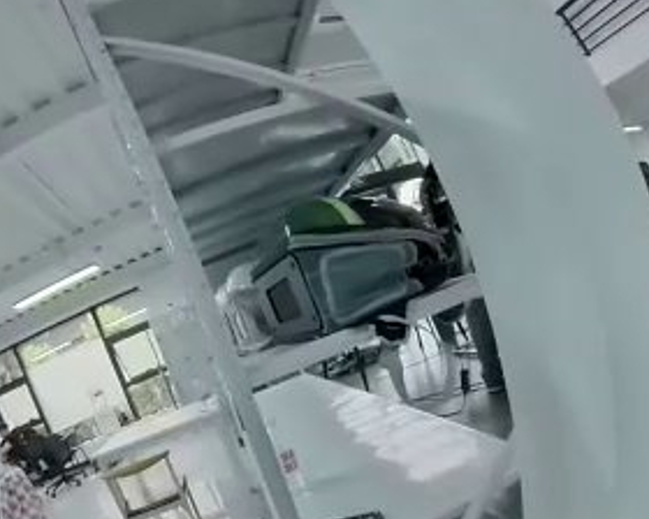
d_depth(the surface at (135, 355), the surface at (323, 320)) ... 2.760 metres
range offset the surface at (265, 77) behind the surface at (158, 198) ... 0.130 metres
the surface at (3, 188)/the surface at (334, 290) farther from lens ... the surface at (3, 188)
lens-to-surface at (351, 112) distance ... 0.703 metres
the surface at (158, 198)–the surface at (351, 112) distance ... 0.390 metres
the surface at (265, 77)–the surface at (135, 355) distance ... 3.604 metres
